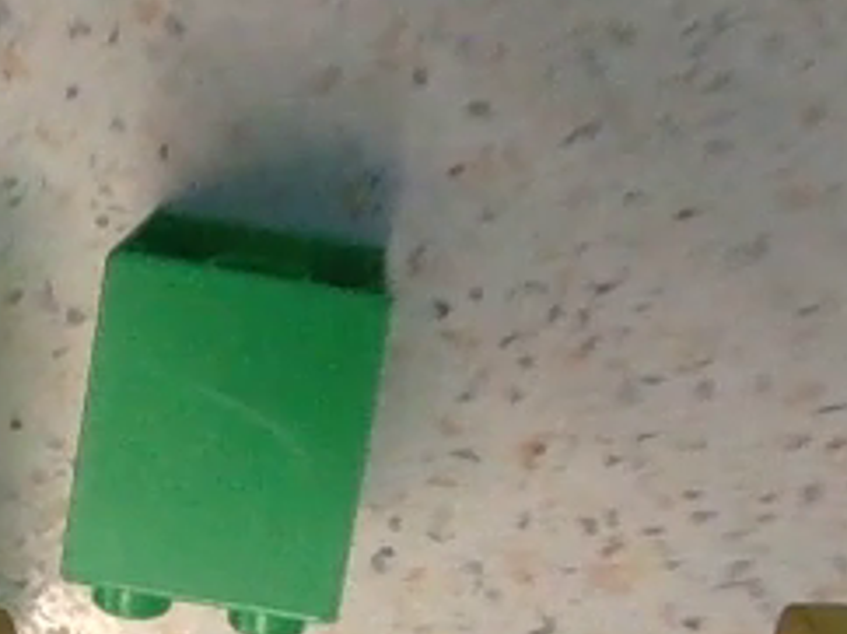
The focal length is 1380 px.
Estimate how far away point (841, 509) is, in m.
0.185
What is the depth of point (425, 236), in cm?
18.0
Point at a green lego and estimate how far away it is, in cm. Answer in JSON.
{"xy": [243, 338], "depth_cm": 15.0}
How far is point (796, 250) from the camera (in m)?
0.181
